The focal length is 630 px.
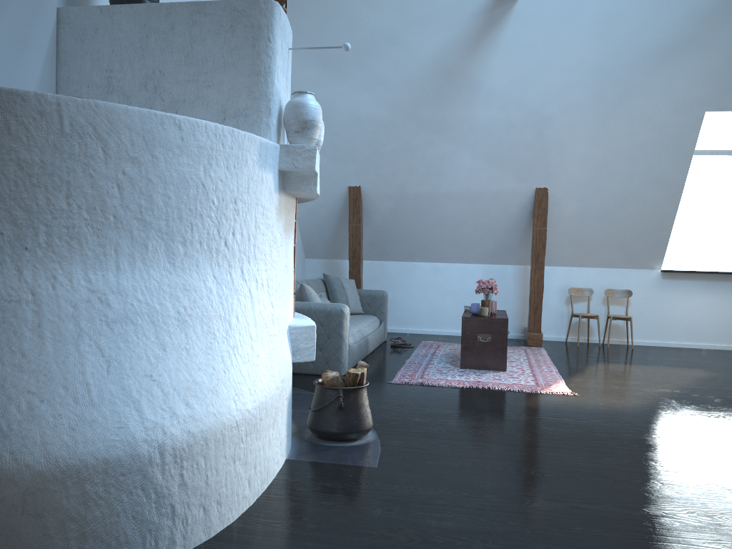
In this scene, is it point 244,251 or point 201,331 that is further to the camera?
point 244,251

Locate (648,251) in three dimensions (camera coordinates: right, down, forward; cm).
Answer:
(343, -27, 771)

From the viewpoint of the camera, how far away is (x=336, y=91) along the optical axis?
22.7 ft

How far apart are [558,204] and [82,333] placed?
627 centimetres

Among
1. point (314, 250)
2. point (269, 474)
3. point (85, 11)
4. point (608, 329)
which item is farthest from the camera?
point (314, 250)

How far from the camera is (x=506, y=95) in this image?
6644 mm

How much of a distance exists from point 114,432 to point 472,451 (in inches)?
79.8

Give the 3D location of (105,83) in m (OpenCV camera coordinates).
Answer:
(-1.36, -0.99, 3.30)

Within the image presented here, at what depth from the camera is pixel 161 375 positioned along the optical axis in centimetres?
225

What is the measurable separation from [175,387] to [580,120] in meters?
5.70

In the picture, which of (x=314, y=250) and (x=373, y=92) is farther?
(x=314, y=250)

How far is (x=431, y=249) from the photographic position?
8.23m

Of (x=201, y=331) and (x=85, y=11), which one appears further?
(x=85, y=11)

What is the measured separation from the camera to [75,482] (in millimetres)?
1933

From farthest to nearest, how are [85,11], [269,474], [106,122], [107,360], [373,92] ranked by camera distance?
[373,92]
[85,11]
[269,474]
[106,122]
[107,360]

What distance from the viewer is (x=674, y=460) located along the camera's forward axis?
134 inches

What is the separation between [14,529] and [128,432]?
0.40 m

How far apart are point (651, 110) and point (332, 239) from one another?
13.3ft

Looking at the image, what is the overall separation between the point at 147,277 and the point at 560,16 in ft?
16.8

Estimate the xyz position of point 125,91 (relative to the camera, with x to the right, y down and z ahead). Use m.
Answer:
(-1.25, -0.95, 3.28)

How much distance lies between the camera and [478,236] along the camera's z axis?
7.96m

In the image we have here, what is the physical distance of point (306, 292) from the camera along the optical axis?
18.5 ft

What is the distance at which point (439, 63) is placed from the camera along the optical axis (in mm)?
6527
